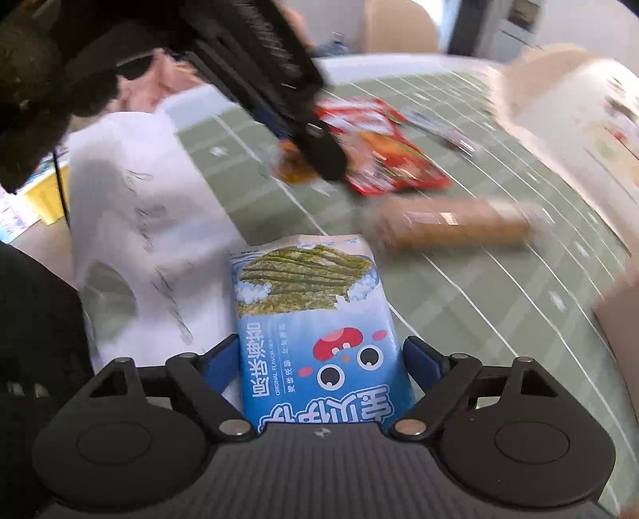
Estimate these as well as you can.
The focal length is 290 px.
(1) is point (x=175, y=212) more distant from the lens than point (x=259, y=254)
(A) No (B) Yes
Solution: (B) Yes
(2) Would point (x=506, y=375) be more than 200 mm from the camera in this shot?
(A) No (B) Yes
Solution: (A) No
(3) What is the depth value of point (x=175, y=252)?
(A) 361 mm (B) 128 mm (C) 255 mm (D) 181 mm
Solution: (D) 181 mm
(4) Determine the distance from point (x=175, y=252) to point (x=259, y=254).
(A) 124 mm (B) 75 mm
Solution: (B) 75 mm
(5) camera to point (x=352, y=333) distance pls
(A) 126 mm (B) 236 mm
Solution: (A) 126 mm
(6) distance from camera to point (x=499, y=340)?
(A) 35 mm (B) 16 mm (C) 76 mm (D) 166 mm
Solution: (D) 166 mm
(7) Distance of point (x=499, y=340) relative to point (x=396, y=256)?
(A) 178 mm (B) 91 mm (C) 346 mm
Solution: (B) 91 mm
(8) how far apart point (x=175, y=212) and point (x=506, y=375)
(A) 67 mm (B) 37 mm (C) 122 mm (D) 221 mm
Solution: (D) 221 mm
